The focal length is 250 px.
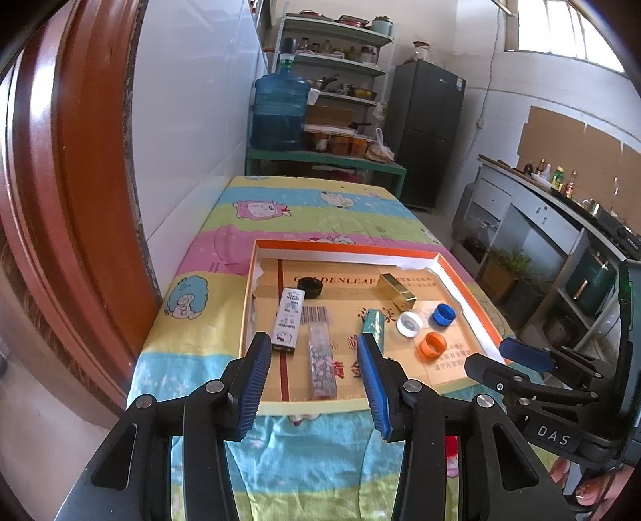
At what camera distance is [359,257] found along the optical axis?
1.200ft

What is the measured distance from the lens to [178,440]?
14.2cm

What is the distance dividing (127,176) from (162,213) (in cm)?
9.2

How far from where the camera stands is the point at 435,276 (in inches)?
14.62

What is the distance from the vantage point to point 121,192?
16.0 cm

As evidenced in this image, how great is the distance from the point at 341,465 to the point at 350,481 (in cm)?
1.6

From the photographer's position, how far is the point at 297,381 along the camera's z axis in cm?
20.9

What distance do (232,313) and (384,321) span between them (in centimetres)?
17.4

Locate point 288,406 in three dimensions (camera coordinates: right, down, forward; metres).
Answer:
(-0.020, 0.097, 0.163)

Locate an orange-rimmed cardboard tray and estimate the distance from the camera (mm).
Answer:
(349, 247), 356 mm

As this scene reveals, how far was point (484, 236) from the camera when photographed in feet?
4.48

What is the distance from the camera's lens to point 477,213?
53.80 inches

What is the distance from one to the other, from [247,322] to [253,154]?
1.02 metres

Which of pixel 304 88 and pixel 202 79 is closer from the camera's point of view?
pixel 202 79

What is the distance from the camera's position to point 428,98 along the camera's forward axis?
5.228ft

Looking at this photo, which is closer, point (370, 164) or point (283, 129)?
point (283, 129)

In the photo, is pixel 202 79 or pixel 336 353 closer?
pixel 336 353

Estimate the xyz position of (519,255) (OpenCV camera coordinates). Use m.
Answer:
(1.273, -0.119, 1.151)
